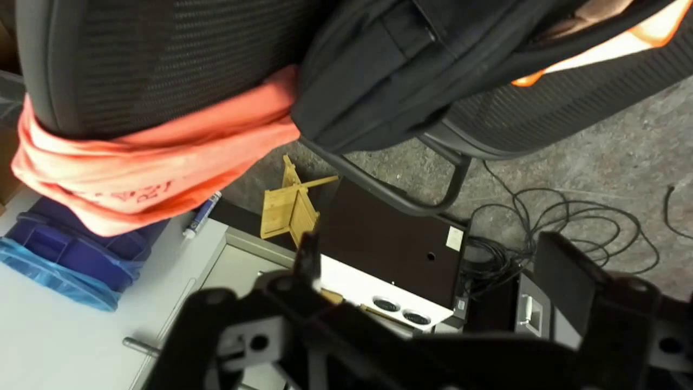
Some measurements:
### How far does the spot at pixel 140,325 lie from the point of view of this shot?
222.3 cm.

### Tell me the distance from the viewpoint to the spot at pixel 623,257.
166.2 cm.

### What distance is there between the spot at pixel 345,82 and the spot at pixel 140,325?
240.0 cm.

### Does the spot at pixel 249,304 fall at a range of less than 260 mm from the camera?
Yes.

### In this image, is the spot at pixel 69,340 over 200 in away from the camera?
No.

